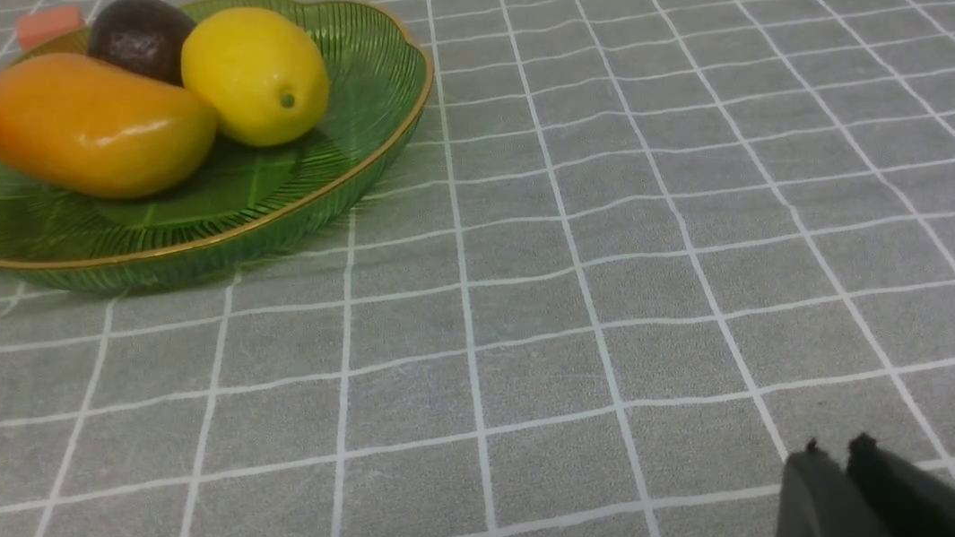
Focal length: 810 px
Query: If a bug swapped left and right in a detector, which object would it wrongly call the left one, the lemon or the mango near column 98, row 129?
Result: the lemon
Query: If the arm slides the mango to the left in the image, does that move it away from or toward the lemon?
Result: away from
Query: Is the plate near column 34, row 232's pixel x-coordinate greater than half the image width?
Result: no
